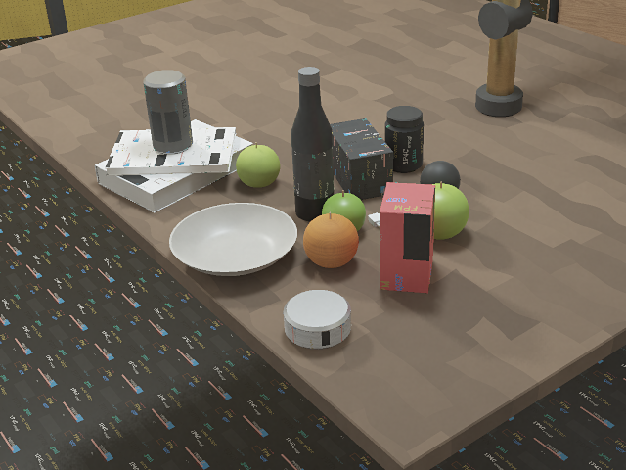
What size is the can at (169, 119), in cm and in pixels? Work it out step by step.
Actual size ~ 13.1 cm
Edge pixels: (162, 71), (174, 153)
Size in the image = sqrt((174 - 162)**2 + (153 - 71)**2) = 83 px
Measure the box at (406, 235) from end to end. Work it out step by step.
Actual size ~ 14.3 cm
Edge pixels: (404, 290), (408, 183)
Size in the image = sqrt((408 - 404)**2 + (290 - 183)**2) = 107 px
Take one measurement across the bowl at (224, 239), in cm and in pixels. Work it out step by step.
Actual size ~ 17.9 cm
Edge pixels: (169, 239), (295, 239)
Size in the image = 295 - 169 = 126 px
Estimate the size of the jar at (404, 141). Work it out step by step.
Actual size ~ 10.7 cm
Edge pixels: (404, 106), (404, 172)
Size in the image = 172 - 106 = 66 px
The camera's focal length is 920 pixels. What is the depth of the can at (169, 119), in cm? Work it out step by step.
Depth = focal length * actual size / size in the image = 920 * 13.1 / 83 = 145.2 cm
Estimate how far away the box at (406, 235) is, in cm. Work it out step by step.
Depth = focal length * actual size / size in the image = 920 * 14.3 / 107 = 123.0 cm
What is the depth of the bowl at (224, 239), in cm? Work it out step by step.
Depth = focal length * actual size / size in the image = 920 * 17.9 / 126 = 130.7 cm
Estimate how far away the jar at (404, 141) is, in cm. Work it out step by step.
Depth = focal length * actual size / size in the image = 920 * 10.7 / 66 = 149.2 cm
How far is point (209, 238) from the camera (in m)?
1.349
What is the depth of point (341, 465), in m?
2.150
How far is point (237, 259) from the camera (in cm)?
130.2
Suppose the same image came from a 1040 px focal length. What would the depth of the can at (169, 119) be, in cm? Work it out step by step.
Depth = focal length * actual size / size in the image = 1040 * 13.1 / 83 = 164.1 cm
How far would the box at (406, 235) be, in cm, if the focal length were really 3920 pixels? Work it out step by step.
Depth = focal length * actual size / size in the image = 3920 * 14.3 / 107 = 523.9 cm
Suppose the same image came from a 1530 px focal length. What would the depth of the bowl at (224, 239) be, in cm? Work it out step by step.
Depth = focal length * actual size / size in the image = 1530 * 17.9 / 126 = 217.4 cm
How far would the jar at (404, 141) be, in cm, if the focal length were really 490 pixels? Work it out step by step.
Depth = focal length * actual size / size in the image = 490 * 10.7 / 66 = 79.4 cm
